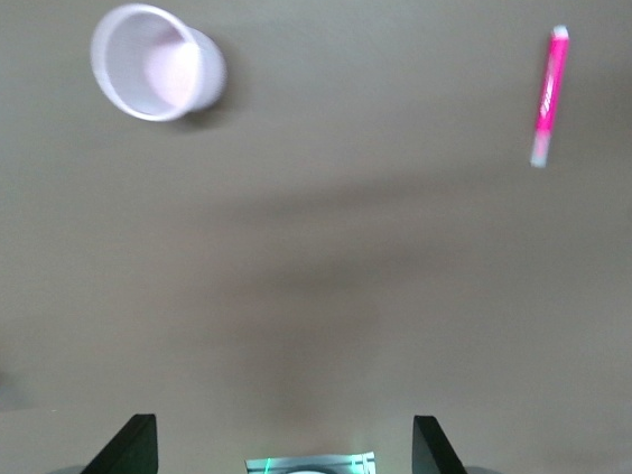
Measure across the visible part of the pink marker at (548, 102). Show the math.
Physical span ≈ 13.8 cm
Edge pixels: (538, 167), (561, 26)
Span in the image = √((561 − 538)² + (167 − 26)²) = 143 px
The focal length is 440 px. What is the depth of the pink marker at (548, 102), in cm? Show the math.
Distance from the camera = focal length × physical span / span in the image = 440 × 13.8 / 143 = 42.5 cm
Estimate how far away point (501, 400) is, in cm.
59.3
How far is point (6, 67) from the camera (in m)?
0.456
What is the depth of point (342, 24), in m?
0.429
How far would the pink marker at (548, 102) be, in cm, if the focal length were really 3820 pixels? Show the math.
Distance from the camera = focal length × physical span / span in the image = 3820 × 13.8 / 143 = 368.6 cm
